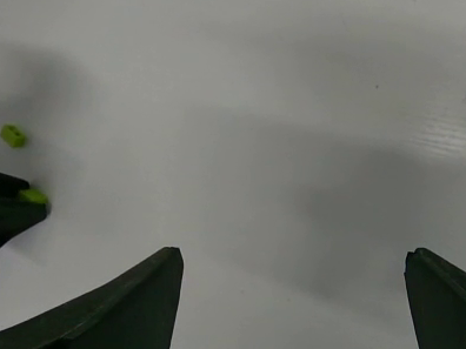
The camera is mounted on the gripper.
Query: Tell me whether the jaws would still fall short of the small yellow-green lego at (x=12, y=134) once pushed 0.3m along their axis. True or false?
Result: false
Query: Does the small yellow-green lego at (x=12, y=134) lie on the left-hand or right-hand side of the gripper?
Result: left
